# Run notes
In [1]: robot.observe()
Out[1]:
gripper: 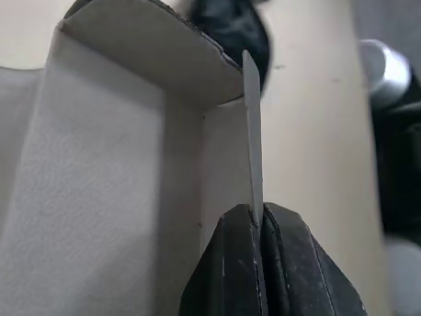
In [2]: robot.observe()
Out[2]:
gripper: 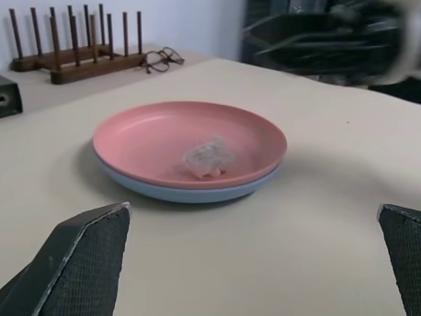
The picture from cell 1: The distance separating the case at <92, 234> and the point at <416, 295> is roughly 31.6 centimeters.
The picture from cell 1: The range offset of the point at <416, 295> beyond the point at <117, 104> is 18.0 centimeters.
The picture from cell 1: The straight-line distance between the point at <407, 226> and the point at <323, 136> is 20.8 centimeters.
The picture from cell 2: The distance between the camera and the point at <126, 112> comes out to 40.5 centimeters.
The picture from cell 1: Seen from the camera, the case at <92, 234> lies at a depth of 9.8 centimeters.
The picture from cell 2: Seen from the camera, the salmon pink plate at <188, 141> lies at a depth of 39.7 centimeters.
